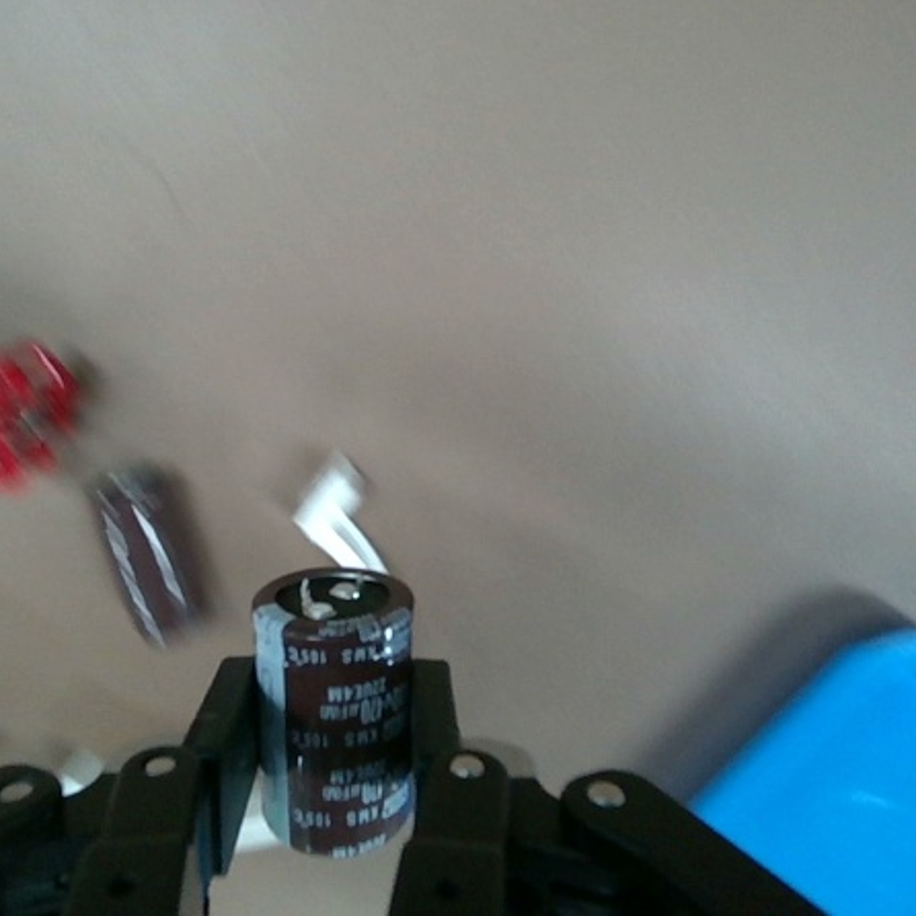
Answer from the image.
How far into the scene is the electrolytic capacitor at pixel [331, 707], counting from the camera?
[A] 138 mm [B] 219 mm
A
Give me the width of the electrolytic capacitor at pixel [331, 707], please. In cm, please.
2.7 cm.
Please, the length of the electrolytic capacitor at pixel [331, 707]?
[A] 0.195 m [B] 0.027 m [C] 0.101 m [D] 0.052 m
D
